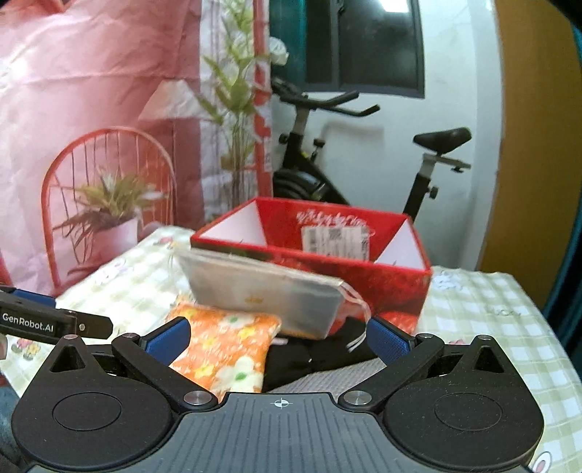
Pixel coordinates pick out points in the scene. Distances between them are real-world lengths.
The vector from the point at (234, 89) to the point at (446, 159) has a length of eighty-three centimetres.
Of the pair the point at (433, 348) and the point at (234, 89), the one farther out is the point at (234, 89).
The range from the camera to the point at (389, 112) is one hundred thirteen centimetres.
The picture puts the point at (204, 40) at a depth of sixty-four centimetres.
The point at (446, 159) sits eighty-five centimetres from the camera.
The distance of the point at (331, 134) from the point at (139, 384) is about one hundred forty-seven centimetres.
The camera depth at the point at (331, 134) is one hundred thirty-two centimetres.
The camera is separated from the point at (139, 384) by six centimetres.
